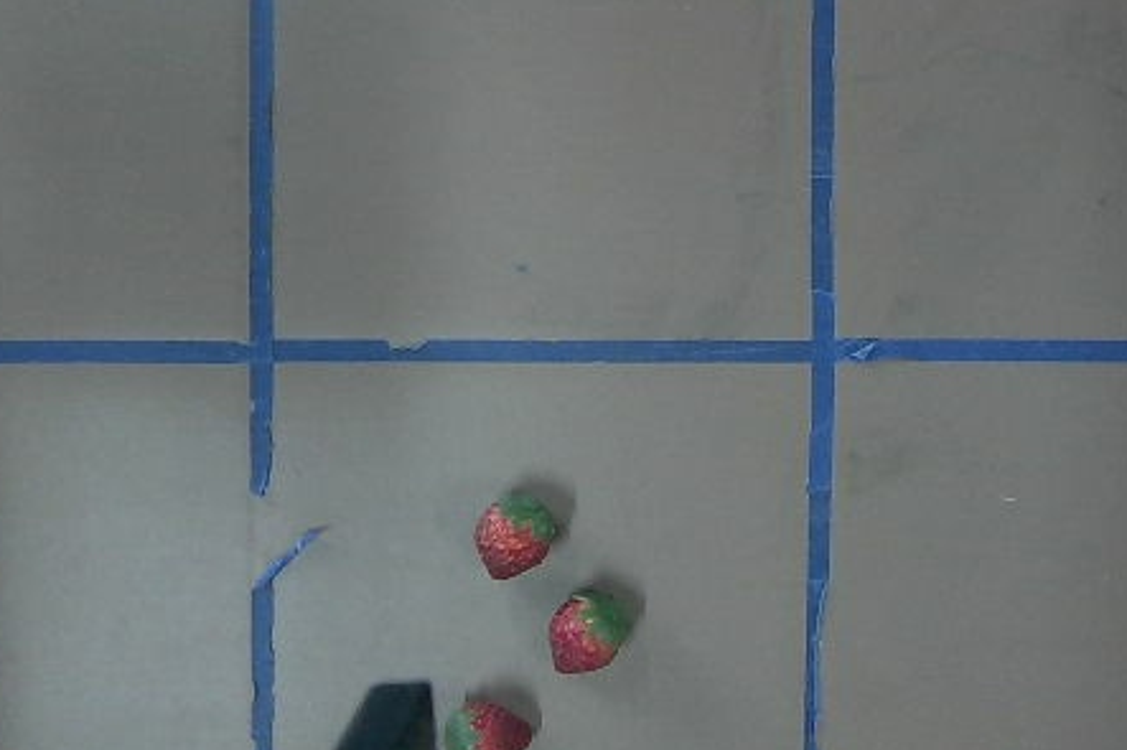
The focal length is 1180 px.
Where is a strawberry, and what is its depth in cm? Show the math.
Location: (517, 530)
Edges: (478, 552), (551, 516)
Apparent size = sqrt((551 - 478)^2 + (552 - 516)^2) = 81 px
Actual size ≈ 3.3 cm
Distance = focal length * actual size / apparent size = 1180 * 3.3 / 81 = 48.1 cm
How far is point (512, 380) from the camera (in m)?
0.511
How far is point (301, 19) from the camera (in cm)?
50.1
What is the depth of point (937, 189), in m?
0.511
